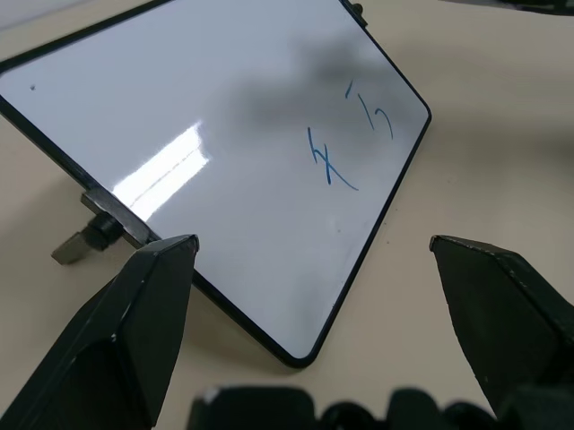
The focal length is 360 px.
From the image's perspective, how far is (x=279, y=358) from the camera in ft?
0.568

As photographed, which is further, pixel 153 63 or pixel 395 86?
pixel 395 86

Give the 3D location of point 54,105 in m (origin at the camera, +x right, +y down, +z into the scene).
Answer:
(-0.101, -0.049, 0.151)

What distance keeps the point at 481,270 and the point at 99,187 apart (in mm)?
139

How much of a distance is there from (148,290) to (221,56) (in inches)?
7.34

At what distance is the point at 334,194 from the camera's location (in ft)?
0.746

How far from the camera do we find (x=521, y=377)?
67mm

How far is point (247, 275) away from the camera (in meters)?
0.174

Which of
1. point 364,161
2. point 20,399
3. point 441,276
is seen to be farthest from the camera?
point 364,161

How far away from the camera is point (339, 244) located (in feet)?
0.705

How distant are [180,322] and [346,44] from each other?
0.275 metres

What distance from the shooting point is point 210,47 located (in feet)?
0.694

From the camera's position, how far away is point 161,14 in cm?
20.0

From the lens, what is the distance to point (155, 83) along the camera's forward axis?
0.183 m

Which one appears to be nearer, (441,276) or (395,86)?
(441,276)

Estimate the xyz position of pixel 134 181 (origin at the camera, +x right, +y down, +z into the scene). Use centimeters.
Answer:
(-6.9, -1.6, 16.0)

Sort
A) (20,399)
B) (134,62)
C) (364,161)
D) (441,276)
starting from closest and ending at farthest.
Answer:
1. (20,399)
2. (441,276)
3. (134,62)
4. (364,161)

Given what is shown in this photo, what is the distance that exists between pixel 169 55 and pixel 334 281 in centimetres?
15.8

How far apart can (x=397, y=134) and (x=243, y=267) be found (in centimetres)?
18.3

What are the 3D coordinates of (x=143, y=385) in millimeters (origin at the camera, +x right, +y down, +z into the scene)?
(-27, 32, 65)

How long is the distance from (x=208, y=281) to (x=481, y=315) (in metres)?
0.116

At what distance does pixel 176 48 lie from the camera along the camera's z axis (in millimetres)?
198
